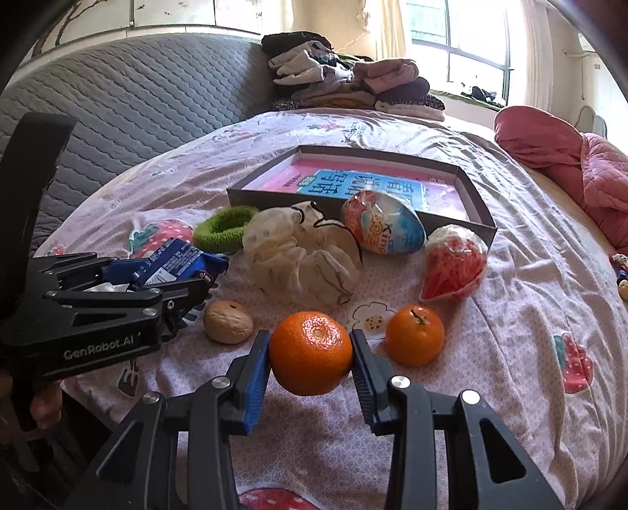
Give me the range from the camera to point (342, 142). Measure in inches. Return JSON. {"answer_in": 19.8}
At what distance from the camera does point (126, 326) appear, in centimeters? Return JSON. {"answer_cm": 7.3}
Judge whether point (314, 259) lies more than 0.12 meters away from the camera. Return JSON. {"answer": true}
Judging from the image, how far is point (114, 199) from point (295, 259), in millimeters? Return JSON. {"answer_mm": 461}
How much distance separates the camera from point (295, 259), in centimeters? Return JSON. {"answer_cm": 16.3}
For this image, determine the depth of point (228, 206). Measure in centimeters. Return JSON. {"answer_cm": 30.1}
